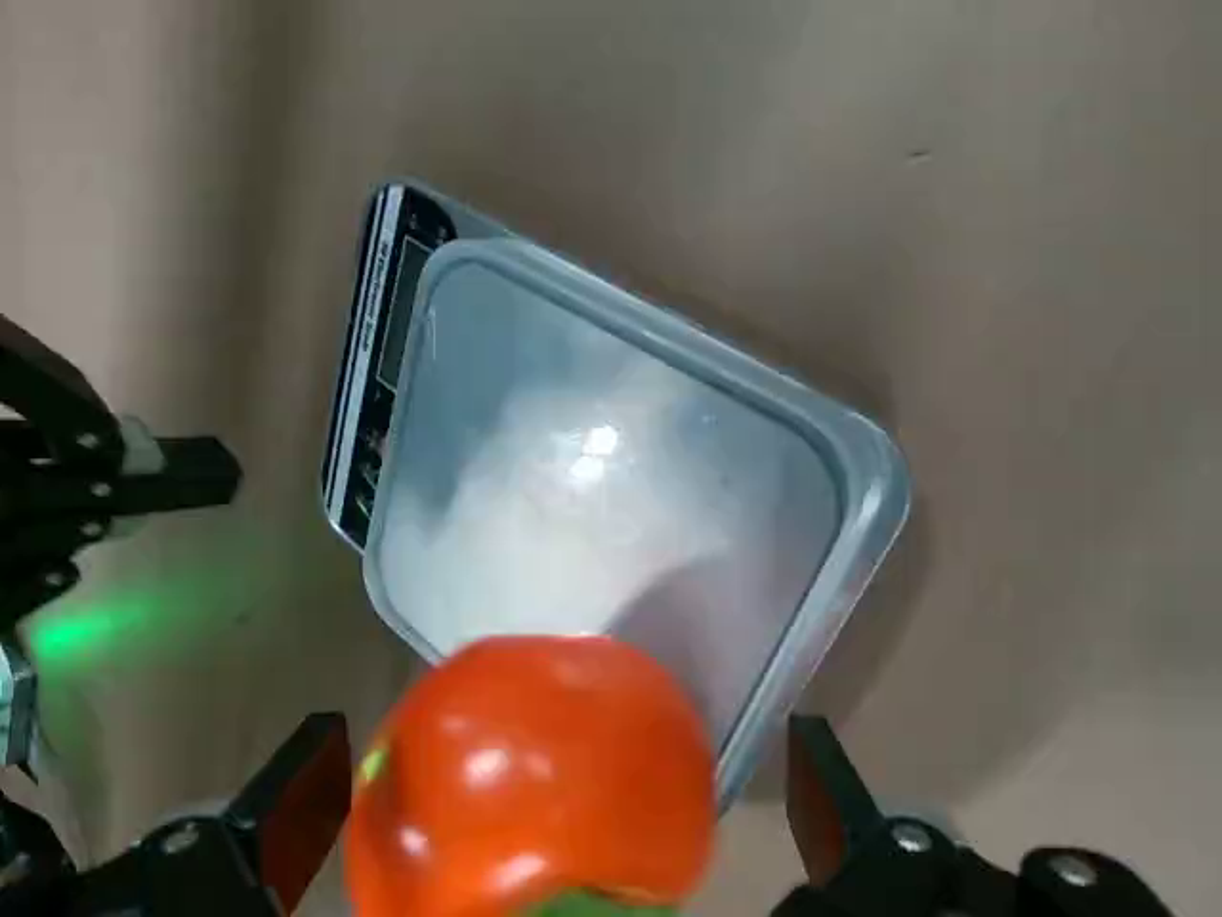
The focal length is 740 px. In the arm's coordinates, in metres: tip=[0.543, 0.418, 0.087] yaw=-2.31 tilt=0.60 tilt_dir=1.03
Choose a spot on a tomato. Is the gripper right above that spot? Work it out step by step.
Tomato: at (524, 782)
Where the gripper would land: (572, 720)
Offset right in the picture: about -0.001 m
Offset up in the picture: about -0.006 m
Picture right, in the arm's axes = (cos(yaw), sin(yaw)) = (cos(-2.31), sin(-2.31)) = (-0.674, -0.739)
Picture up, in the arm's axes = (-sin(yaw), cos(yaw)) = (0.739, -0.674)
Move = offset right * picture right + offset up * picture up = -0.001 * (-0.674, -0.739) + (-0.006) * (0.739, -0.674) = (-0.004, 0.005) m
Target = tip + move = (0.543, 0.418) + (-0.004, 0.005) = (0.539, 0.423) m
Distance to move = sqrt((-0.004)^2 + 0.005^2) = 0.006 m
Lined up (within 0.02 m)? 0.006 < 0.02, so yes
